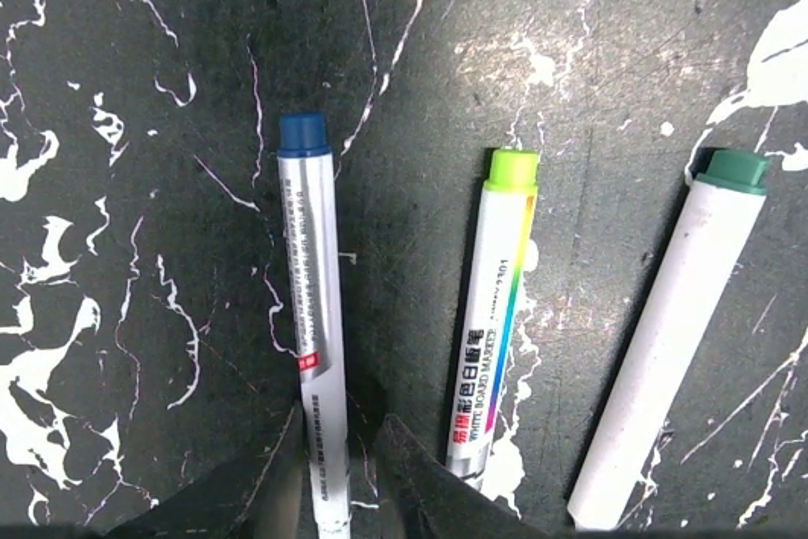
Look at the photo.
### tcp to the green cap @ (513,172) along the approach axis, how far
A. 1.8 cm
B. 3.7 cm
A. 1.8 cm

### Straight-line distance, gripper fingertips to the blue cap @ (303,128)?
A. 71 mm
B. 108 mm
A. 71 mm

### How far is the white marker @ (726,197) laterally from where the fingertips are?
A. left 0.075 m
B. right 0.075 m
B. right 0.075 m

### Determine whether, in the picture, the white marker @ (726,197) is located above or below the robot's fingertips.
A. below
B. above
B. above

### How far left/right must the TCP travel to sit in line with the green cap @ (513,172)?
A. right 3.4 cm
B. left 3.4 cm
A. right 3.4 cm

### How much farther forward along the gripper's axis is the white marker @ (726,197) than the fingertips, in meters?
0.014 m.

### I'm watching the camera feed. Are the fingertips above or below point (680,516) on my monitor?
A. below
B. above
B. above

